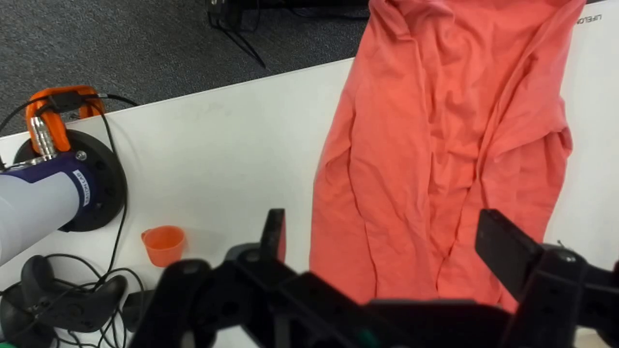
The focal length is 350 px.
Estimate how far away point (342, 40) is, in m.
1.20
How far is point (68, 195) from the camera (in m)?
0.46
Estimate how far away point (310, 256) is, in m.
0.57
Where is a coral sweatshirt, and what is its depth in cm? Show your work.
Pixel: (445, 145)
Endpoints: (326, 138), (567, 160)
Size in pixels = √((567 − 326)² + (160 − 138)²) = 242 px
True size ≈ 34.4 cm
Depth = focal length × true size / size in pixels = 350 × 34.4 / 242 = 49.8 cm
